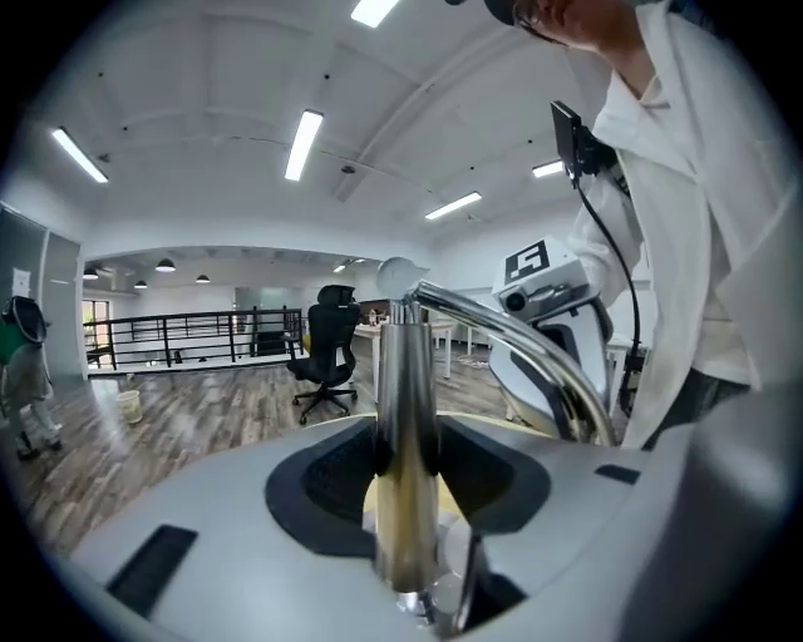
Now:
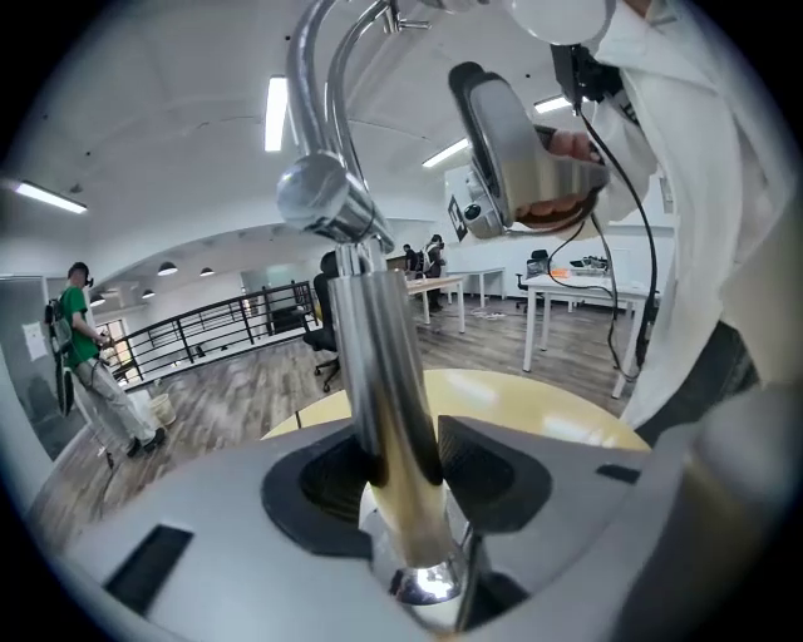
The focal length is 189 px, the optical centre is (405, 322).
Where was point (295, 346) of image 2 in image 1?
[276, 372]
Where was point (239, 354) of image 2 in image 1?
[217, 368]
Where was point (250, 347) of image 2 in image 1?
[230, 365]
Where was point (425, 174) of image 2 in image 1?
[426, 225]
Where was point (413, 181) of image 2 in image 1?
[414, 230]
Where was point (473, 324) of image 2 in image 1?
[458, 370]
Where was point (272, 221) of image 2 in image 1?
[278, 245]
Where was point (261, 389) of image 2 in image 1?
[235, 409]
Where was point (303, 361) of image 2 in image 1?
[281, 389]
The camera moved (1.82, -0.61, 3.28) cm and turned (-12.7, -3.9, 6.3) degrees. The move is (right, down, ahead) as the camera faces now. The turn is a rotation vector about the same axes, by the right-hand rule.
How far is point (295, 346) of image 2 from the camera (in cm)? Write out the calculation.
Same point in image 1: (276, 372)
Lens distortion: too large to triangulate
Depth ≈ 278.8 cm
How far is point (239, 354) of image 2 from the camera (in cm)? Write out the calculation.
Same point in image 1: (217, 368)
Lens distortion: too large to triangulate
Depth ≈ 274.2 cm
